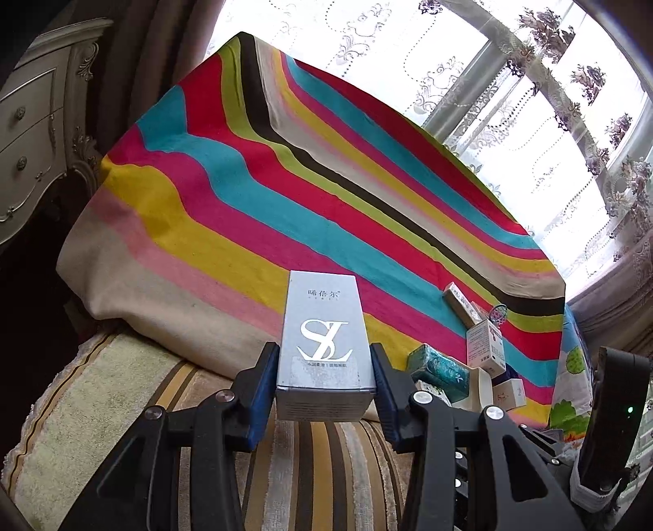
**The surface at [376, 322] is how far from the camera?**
~9.4 inches

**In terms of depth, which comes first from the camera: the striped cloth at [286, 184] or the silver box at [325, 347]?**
the silver box

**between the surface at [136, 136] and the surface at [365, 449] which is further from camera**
the surface at [136, 136]

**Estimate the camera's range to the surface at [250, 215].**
~9.6 inches

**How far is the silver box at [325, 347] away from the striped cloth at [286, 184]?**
~10.1 inches

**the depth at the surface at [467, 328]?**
~12.5 inches

